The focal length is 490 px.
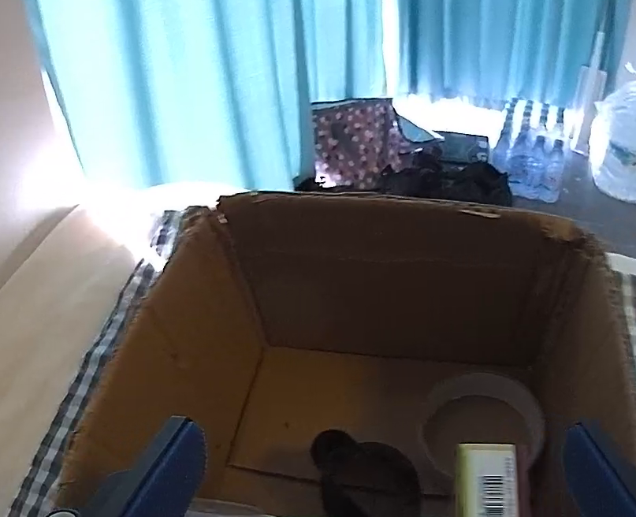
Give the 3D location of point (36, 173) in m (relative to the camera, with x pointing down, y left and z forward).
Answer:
(-0.096, 0.313, 0.467)

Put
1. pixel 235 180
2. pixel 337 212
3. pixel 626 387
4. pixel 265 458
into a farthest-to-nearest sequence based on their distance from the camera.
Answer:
pixel 235 180 → pixel 265 458 → pixel 337 212 → pixel 626 387

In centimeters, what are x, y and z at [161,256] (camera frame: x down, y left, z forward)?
(-0.3, 15.0, 44.6)

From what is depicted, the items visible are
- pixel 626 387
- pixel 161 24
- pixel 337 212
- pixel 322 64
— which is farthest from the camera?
pixel 322 64

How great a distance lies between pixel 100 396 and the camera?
0.189 metres

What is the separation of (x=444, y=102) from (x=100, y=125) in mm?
1623

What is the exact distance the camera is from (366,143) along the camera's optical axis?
4.986 feet

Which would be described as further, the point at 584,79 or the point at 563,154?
the point at 584,79

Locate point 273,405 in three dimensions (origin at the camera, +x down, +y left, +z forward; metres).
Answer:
(0.103, 0.033, 0.331)

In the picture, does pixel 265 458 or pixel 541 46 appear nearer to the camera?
pixel 265 458

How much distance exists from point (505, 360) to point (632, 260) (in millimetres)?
188

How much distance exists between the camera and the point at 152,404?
0.225 m

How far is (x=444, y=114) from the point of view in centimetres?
190.4

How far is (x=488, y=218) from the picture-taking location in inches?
9.31

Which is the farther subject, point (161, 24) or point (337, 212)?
point (161, 24)

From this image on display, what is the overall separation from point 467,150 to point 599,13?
78.7cm

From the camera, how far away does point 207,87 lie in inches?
33.84

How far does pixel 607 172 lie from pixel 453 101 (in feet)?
2.474

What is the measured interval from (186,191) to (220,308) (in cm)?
26.3

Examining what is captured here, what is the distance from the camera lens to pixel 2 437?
1.046 ft

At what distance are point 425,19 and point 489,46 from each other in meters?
0.282

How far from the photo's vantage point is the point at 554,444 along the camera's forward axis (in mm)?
238

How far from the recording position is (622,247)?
1275mm
